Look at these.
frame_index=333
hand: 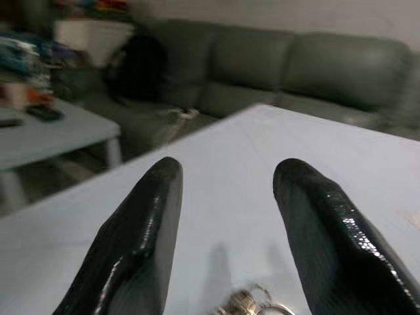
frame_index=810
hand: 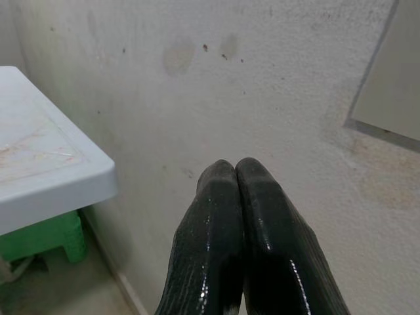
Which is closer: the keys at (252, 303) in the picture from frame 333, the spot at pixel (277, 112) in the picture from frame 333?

keys at (252, 303) in the picture from frame 333

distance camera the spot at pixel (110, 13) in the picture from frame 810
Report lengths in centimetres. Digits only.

50.1

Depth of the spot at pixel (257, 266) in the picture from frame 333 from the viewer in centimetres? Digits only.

24.3

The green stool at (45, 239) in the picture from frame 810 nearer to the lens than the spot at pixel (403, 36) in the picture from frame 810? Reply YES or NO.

NO

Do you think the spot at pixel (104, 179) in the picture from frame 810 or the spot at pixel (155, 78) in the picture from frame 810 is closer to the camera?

spot at pixel (104, 179) in the picture from frame 810

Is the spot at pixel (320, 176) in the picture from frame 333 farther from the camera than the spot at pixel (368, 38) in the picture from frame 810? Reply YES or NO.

NO

